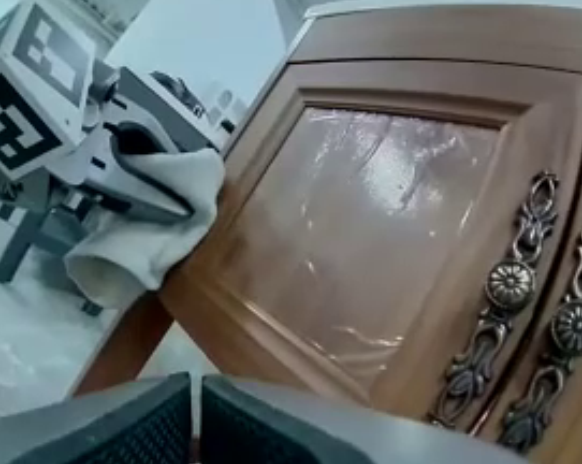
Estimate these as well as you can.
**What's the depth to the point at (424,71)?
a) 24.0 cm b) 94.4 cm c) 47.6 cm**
a

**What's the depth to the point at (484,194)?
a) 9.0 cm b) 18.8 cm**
b

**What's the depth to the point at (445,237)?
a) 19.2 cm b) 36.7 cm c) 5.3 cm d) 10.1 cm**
a

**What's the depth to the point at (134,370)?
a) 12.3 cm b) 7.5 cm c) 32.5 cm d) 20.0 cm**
c

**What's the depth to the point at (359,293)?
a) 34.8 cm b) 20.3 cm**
b

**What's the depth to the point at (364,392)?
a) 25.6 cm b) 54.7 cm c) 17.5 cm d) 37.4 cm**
c

